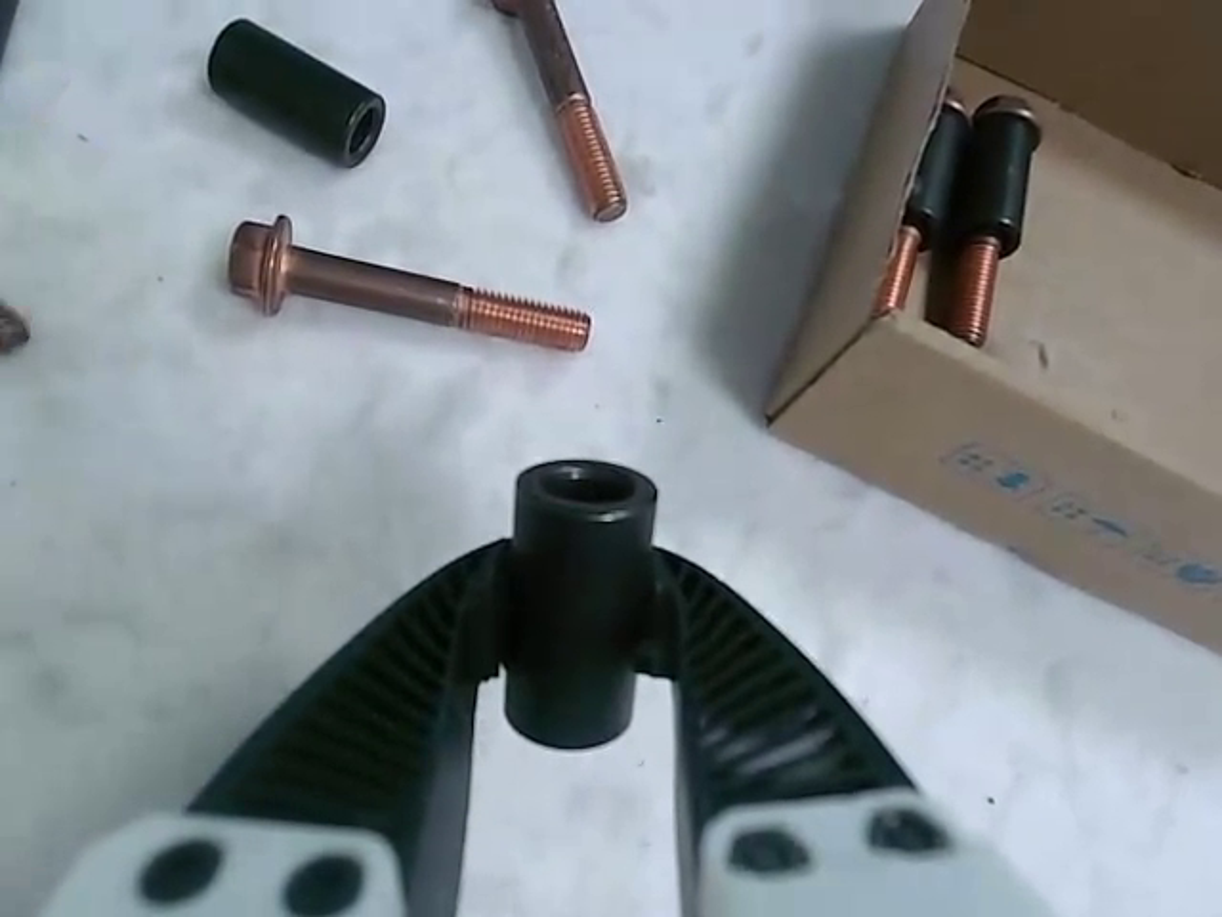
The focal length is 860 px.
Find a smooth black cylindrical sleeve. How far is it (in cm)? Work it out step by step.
Location: (298, 96)
Edge pixels: (275, 129), (315, 57)
Apparent span = √((315 - 275)² + (129 - 57)²) = 82 px
Real span ≈ 1.7 cm
Distance from the camera = focal length × real span / apparent span = 860 × 1.7 / 82 = 17.8 cm
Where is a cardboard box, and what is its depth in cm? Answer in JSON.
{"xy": [1062, 440], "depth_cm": 15.4}
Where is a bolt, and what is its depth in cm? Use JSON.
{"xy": [270, 268], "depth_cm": 16.5}
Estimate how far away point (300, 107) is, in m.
0.183
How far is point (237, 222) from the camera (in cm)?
18.3
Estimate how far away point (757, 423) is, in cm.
19.1
